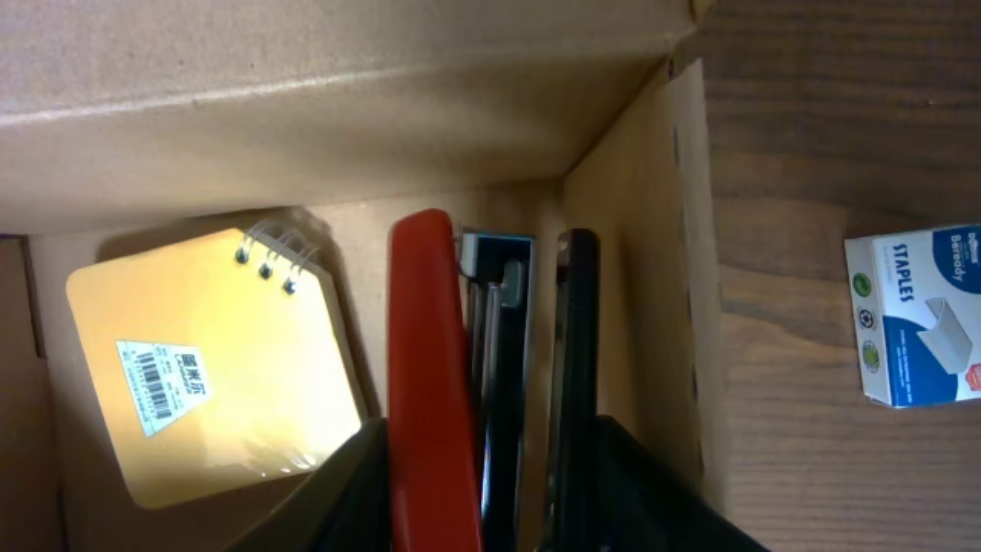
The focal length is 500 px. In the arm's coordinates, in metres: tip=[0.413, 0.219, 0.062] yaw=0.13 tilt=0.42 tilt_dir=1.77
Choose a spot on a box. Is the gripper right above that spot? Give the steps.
Box: pixel (914, 269)
Spot straight below the gripper: (484, 456)
Error right in the picture ≈ 0.125 m
Error up in the picture ≈ 0.036 m
Picture right, in the arm's axes = (cos(yaw), sin(yaw)) = (cos(0.13), sin(0.13)) = (0.992, 0.130)
Picture up, in the arm's axes = (-sin(yaw), cos(yaw)) = (-0.130, 0.992)
Move = error right * picture right + error up * picture up = 0.125 * (0.992, 0.130) + 0.036 * (-0.130, 0.992) = (0.119, 0.052) m
Goal = tip + move = (0.413, 0.219) + (0.119, 0.052) = (0.532, 0.271) m
Length of the move = sqrt(0.119^2 + 0.052^2) = 0.130 m
Lined up (within 0.02 m)? 0.130 >= 0.02, so no
